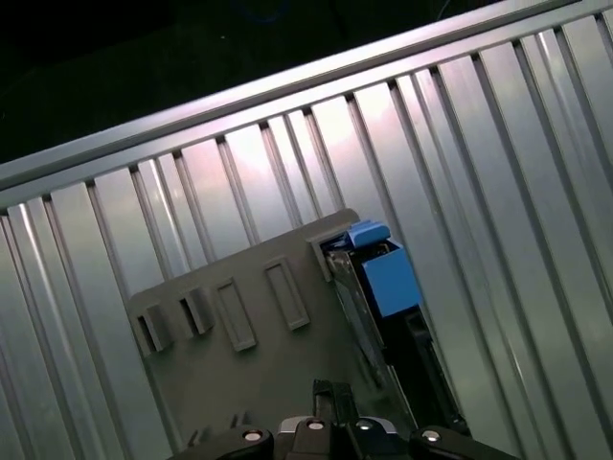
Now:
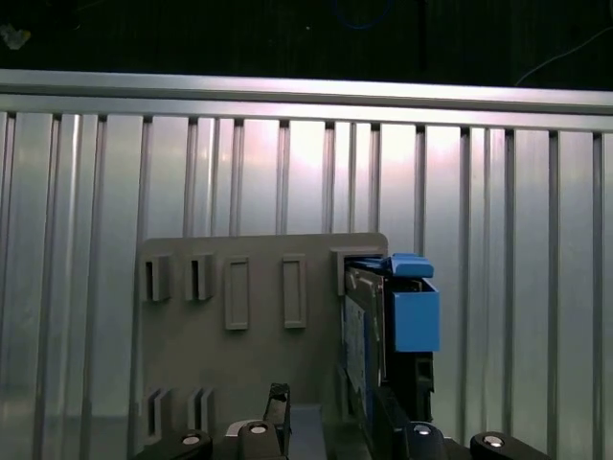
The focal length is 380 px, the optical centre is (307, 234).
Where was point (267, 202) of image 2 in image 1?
[232, 219]
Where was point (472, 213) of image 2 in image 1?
[427, 158]
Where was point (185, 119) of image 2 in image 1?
[125, 169]
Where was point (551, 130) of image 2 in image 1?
[471, 54]
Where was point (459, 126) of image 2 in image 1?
[385, 82]
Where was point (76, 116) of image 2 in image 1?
[20, 205]
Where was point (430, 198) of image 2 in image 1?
[383, 159]
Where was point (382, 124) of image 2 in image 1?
[312, 105]
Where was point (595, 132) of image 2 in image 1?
[513, 40]
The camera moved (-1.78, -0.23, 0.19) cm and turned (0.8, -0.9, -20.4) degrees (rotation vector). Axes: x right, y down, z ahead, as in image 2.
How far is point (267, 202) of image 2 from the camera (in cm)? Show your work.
In image 1: (232, 219)
Lens distortion: small
Corrected for the turn = (232, 219) rotated by (-0.8, 0.9, 20.4) degrees = (247, 200)
Shift in x = 247 - 267 = -20 px
Pixels from centre = 247 - 307 = -60 px
Depth = (focal length × move right - pixels from centre × move ahead) / shift = (380 × (-1.78) - (-60) × 0.19) / (-20) = (-676.4 - (-11.4)) / (-20) = -665 / (-20) = 33.2 cm
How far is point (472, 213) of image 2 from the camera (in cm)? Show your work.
In image 1: (427, 158)
Lens distortion: small
Corrected for the turn = (427, 158) rotated by (-0.8, 0.9, 20.4) degrees = (451, 211)
Shift in x = 451 - 472 = -21 px
Pixels from centre = 451 - 307 = 144 px
Depth = (focal length × move right - pixels from centre × move ahead) / shift = (380 × (-1.78) - 144 × 0.19) / (-21) = (-676.4 - 27.36) / (-21) = -703.76 / (-21) = 33.5 cm
